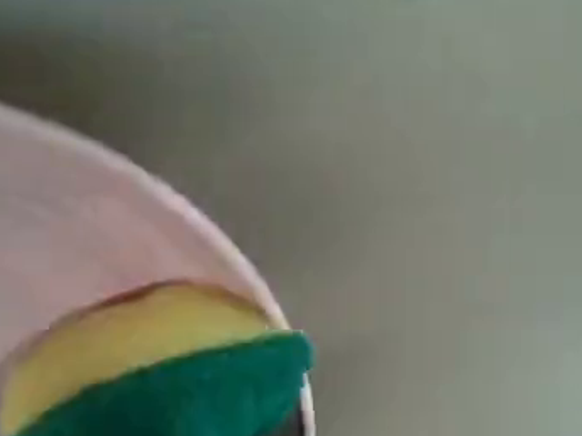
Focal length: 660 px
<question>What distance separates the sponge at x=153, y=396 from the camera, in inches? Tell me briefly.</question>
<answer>5.1 inches, roughly.</answer>
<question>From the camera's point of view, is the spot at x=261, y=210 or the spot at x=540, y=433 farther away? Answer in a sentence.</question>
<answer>The spot at x=540, y=433 is deeper.</answer>
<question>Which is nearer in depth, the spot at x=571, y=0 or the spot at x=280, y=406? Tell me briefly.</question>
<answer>Going with the spot at x=280, y=406.</answer>
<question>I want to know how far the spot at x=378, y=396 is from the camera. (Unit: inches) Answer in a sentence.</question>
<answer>The spot at x=378, y=396 sits about 7.6 inches away.</answer>
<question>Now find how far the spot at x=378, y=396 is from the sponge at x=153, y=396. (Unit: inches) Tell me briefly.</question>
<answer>Around 3.4 inches, point to point.</answer>
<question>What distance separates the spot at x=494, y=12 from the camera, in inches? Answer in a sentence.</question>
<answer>It's 6.6 inches away.</answer>
